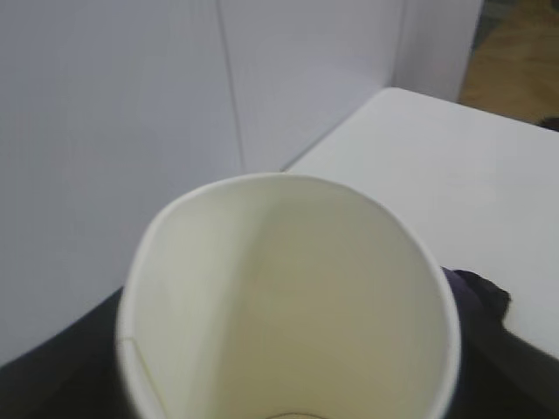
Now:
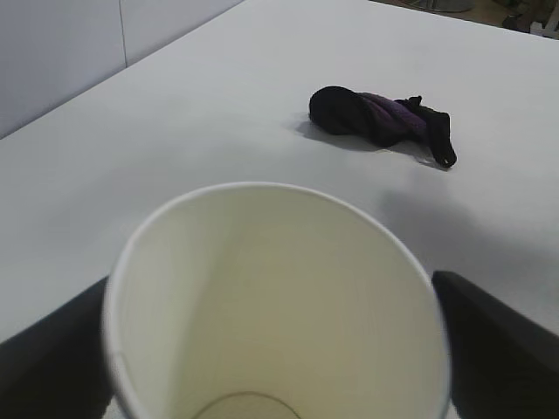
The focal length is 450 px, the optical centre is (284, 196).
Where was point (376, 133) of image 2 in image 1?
hidden
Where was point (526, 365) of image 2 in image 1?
on the gripper
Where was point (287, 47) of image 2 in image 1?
[361, 177]
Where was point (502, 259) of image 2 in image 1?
out of view
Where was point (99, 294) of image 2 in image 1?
on the gripper
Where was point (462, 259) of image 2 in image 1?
out of view
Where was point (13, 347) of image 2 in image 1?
on the gripper
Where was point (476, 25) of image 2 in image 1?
out of view
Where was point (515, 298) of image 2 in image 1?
out of view
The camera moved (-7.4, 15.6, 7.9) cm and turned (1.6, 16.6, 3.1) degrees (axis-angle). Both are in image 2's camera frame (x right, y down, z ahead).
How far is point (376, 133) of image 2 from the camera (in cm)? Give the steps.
Match in image 1: hidden, so can't triangulate
Depth ≈ 36.4 cm
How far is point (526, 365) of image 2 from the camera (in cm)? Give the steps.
Match in image 1: it moves with the camera, so can't triangulate
Depth ≈ 7.9 cm
